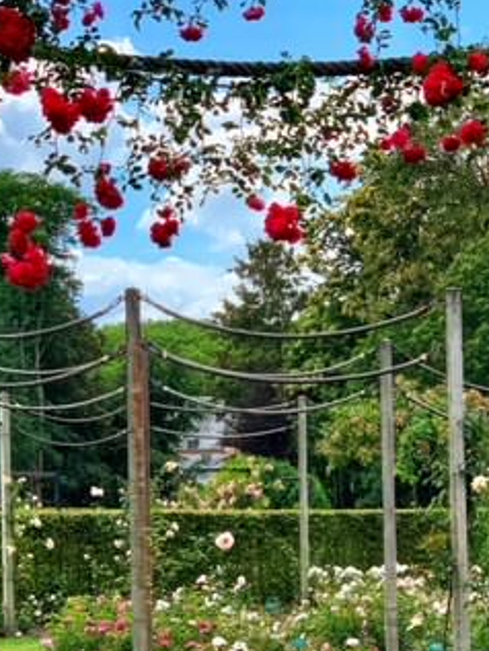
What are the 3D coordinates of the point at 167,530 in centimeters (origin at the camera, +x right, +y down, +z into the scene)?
(-51, 136, 979)

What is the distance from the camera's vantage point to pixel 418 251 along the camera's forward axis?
2039 cm

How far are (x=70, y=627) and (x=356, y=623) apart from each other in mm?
1876

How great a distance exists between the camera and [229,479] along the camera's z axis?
1551cm

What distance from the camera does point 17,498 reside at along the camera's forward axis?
11821 mm

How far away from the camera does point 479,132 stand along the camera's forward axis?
317 centimetres

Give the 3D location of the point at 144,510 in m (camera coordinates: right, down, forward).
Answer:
(-0.44, 0.81, 6.51)

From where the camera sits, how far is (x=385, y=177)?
3.75m

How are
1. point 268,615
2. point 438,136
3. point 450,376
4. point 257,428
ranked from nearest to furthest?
point 438,136 < point 450,376 < point 268,615 < point 257,428

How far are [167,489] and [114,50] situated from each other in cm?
1447

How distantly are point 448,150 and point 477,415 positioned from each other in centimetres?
342

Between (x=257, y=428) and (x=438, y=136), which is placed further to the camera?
(x=257, y=428)

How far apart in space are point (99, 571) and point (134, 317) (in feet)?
19.9

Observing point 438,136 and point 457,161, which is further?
point 457,161

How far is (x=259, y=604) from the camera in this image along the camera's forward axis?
517 inches

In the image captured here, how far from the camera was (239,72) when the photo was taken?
305 centimetres

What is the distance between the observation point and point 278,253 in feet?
88.6

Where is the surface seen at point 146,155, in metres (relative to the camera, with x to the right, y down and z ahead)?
(-0.20, -0.36, 3.13)

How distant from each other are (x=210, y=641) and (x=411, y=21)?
5877mm

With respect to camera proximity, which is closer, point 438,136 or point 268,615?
point 438,136

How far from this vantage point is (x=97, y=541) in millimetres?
14216

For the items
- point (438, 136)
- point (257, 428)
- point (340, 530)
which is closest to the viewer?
point (438, 136)

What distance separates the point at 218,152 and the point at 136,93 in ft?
0.76
